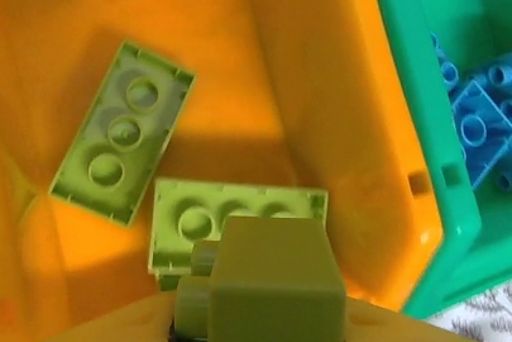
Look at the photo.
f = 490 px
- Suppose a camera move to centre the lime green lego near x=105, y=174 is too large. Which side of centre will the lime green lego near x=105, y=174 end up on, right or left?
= right
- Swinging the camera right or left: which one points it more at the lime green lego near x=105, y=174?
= left
